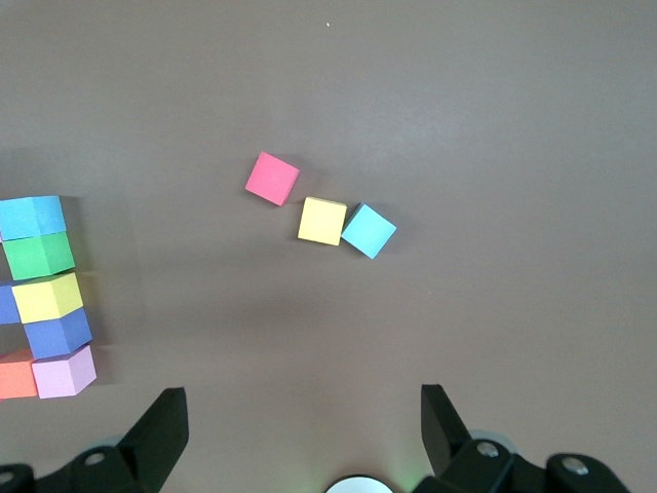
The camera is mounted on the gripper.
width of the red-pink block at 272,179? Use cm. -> approx. 6.1 centimetres
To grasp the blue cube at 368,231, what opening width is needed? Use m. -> approx. 0.063 metres
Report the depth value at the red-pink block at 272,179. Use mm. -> approx. 577 millimetres
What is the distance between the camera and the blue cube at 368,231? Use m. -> approx. 0.591 metres
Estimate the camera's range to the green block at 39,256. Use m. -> approx. 0.598 metres
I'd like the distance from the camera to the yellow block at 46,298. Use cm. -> approx. 61.0 centimetres
